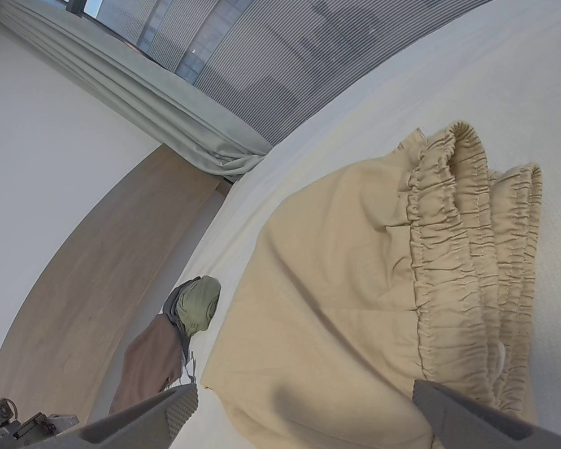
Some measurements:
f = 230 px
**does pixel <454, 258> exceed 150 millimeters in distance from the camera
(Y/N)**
N

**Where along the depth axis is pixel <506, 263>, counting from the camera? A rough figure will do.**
Roughly 67 millimeters

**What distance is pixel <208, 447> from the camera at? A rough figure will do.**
Roughly 163 millimeters

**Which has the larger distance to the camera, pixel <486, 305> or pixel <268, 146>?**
Pixel <268, 146>

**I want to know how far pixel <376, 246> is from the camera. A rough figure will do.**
Roughly 130 millimeters

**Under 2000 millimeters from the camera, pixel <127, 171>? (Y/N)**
Y

